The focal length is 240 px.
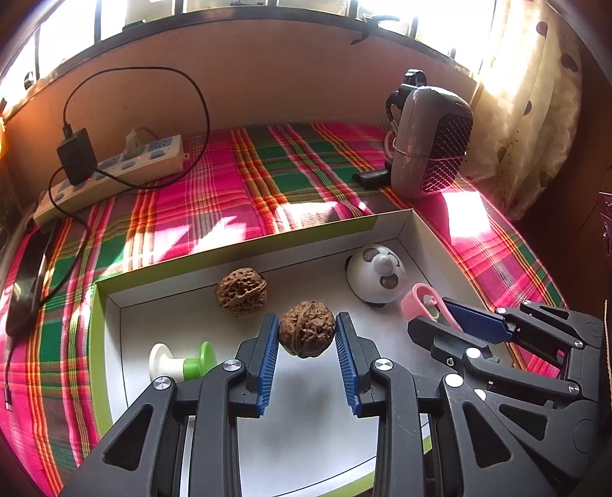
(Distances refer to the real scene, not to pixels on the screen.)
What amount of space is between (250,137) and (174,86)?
0.509 ft

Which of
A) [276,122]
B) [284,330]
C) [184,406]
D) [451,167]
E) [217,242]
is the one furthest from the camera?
[276,122]

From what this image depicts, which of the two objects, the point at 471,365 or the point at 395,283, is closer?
the point at 471,365

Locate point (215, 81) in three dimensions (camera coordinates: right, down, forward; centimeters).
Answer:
(-13.6, -27.0, 26.2)

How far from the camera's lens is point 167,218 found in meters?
0.193

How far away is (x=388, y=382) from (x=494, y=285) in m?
0.202

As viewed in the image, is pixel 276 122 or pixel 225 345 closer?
pixel 225 345

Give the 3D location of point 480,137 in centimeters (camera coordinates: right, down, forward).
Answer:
(47.3, -33.2, 44.2)

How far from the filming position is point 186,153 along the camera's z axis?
274mm

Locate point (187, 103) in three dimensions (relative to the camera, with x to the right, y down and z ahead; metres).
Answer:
(-0.183, -0.241, 0.270)

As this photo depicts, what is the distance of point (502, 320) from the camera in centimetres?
9.8

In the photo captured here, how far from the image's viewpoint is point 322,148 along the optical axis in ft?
1.009

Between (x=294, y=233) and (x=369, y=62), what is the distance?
0.388 meters

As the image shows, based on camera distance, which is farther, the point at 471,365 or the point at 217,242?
the point at 217,242

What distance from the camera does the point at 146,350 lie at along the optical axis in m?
0.117

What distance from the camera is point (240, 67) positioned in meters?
0.258

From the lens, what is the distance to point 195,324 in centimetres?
13.4

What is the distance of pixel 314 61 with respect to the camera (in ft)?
0.929

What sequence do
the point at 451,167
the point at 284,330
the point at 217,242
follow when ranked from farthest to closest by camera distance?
1. the point at 451,167
2. the point at 217,242
3. the point at 284,330

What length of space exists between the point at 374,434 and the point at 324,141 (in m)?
0.356

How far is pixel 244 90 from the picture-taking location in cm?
29.2

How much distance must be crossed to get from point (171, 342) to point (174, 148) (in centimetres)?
22.9

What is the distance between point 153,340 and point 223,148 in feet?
0.865
